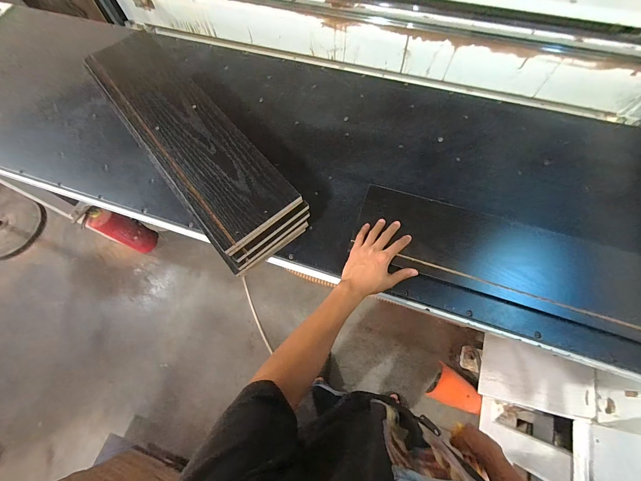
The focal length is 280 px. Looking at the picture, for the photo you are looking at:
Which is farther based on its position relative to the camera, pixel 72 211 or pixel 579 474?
pixel 72 211

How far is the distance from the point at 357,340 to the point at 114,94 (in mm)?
1272

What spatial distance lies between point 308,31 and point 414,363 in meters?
1.454

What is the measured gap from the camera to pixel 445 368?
1217 millimetres

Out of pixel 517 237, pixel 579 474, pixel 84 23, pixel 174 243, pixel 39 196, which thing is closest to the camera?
pixel 517 237

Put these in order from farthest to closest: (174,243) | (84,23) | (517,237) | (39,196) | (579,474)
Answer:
(174,243), (39,196), (84,23), (579,474), (517,237)

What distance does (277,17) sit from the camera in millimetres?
1005

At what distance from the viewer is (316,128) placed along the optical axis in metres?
0.708

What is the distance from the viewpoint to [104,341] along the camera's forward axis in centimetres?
144.6

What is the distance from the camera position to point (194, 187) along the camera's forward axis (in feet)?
1.776

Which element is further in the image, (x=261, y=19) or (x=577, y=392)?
(x=261, y=19)

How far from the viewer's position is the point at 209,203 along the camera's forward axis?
1.727 ft

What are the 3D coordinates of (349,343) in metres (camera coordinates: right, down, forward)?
(0.142, 0.501, 1.337)

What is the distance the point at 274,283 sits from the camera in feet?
4.768

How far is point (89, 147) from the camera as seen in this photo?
29.69 inches

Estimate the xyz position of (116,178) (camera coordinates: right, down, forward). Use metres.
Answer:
(-0.518, -0.158, 0.704)

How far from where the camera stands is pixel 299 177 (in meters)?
0.666

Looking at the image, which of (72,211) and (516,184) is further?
(72,211)

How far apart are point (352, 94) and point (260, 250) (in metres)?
0.513

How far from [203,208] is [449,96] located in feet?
2.258

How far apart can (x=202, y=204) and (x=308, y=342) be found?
32.3 cm

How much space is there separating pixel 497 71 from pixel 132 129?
3.564 feet

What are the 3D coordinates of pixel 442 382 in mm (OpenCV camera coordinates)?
(532, 618, 1200)
